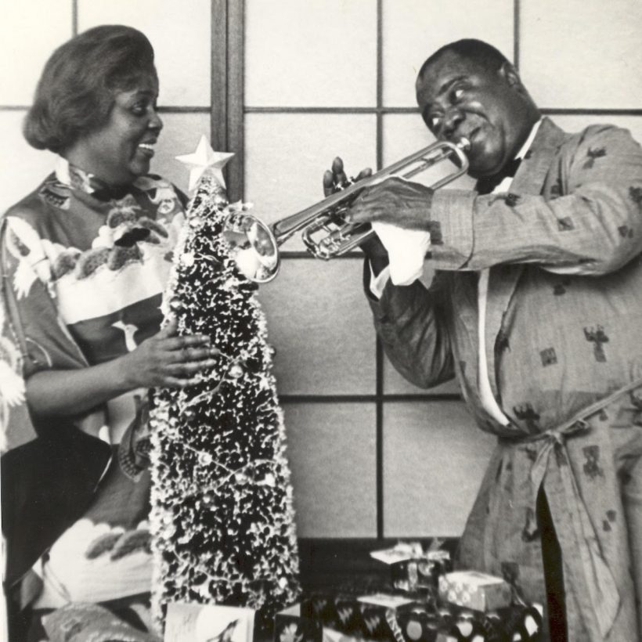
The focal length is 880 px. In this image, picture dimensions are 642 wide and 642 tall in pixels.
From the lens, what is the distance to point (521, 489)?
142 cm

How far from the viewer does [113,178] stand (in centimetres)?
154

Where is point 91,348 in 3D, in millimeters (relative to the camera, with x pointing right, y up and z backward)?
(-389, -46, -1493)

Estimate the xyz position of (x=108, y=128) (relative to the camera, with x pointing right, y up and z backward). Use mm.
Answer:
(-369, 335, -1530)

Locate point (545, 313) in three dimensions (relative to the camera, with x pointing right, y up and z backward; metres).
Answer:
(0.36, 0.01, -1.40)

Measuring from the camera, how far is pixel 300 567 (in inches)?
68.4

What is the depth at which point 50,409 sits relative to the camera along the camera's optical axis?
1.50 metres

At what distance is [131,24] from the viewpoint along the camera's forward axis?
172 cm

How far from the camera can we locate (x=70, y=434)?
152 cm

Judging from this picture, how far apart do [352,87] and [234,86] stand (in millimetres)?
236

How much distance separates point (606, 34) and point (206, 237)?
95 centimetres

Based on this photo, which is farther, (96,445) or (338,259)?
(338,259)

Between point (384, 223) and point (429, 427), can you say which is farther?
point (429, 427)

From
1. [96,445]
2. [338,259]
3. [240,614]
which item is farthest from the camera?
[338,259]

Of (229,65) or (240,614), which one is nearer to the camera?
(240,614)

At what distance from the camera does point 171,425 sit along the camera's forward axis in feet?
4.46

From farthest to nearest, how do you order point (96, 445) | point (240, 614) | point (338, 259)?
1. point (338, 259)
2. point (96, 445)
3. point (240, 614)

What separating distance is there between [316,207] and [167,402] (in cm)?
39

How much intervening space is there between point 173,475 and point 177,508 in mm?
51

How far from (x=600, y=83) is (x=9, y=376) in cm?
126

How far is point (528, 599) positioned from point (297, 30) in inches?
44.6

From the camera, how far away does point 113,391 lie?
1.48 m

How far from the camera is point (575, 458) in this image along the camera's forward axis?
1348 millimetres
